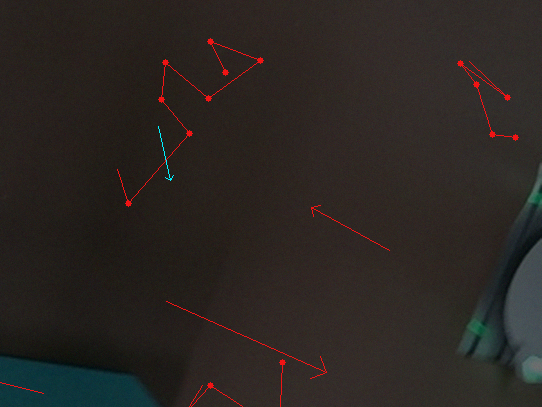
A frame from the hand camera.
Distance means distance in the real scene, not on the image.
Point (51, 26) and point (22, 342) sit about 22 cm from each other.
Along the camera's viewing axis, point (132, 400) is 49 cm out.
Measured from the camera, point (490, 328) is 71 cm away.
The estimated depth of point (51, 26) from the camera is 43 cm.
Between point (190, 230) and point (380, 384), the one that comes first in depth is point (190, 230).
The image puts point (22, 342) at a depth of 49 cm.
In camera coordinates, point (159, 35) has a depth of 47 cm.
